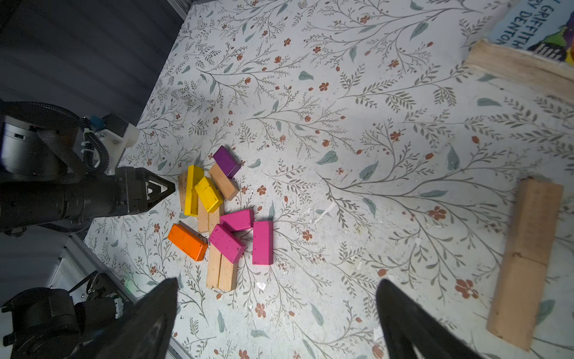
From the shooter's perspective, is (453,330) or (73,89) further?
(73,89)

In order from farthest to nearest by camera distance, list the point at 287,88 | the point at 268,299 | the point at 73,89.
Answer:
the point at 73,89
the point at 287,88
the point at 268,299

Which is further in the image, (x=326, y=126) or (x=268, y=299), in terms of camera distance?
(x=326, y=126)

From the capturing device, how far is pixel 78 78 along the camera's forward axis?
514 mm

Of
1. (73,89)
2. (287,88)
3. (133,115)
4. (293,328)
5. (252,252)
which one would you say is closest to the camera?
(293,328)

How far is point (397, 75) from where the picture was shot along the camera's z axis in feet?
1.002

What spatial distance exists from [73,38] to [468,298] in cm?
86.9

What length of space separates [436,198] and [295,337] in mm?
246

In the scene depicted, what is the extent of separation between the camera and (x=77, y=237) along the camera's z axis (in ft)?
1.796

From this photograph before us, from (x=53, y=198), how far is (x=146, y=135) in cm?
35.0

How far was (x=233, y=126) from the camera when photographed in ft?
1.370

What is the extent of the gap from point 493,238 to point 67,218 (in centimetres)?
48.8

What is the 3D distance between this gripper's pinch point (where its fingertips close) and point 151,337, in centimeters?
5.4

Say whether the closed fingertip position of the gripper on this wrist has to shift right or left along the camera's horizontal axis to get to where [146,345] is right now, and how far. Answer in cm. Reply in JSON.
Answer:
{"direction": "left", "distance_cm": 5.2}

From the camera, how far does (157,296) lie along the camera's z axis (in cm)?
8.2

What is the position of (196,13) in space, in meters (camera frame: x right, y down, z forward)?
(-0.243, -0.452, 0.600)

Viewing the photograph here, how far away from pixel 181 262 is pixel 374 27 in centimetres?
52.0

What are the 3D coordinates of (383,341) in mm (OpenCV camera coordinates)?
(122, 178, 232)

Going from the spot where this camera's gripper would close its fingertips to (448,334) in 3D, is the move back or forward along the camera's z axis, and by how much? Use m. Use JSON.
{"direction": "back", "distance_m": 0.033}

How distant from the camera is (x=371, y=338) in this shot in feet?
0.777

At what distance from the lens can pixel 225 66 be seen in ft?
1.567

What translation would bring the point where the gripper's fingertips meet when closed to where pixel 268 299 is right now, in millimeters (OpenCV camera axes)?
(-15, 119, 202)

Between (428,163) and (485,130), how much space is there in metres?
0.070

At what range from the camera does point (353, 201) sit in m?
0.285

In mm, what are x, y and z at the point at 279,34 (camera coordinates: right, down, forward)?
(4, -282, 432)

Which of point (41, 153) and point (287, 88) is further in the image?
point (287, 88)

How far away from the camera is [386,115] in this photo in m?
0.297
